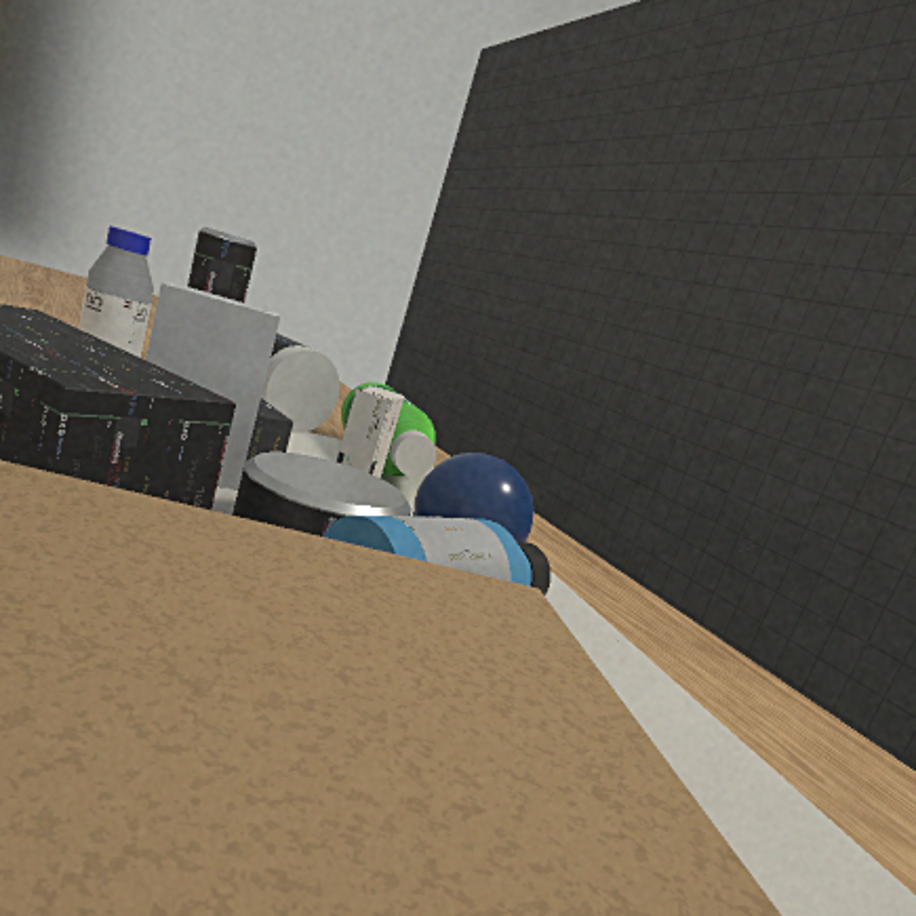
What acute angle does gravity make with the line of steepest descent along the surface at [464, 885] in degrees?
90

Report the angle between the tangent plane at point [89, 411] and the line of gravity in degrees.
0

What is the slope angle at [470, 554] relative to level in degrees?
42

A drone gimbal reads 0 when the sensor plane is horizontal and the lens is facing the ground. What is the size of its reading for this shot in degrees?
80

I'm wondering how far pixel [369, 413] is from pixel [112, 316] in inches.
8.8

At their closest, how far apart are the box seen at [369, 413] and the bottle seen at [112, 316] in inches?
7.7

